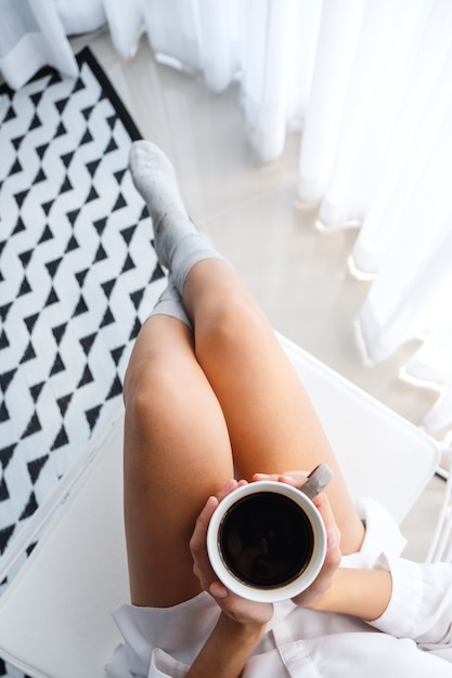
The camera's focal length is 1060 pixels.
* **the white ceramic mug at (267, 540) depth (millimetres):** 912
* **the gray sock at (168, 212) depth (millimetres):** 1327
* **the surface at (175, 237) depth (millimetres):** 1282
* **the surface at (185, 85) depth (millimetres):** 1763
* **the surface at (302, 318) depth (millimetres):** 1612
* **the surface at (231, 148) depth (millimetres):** 1715
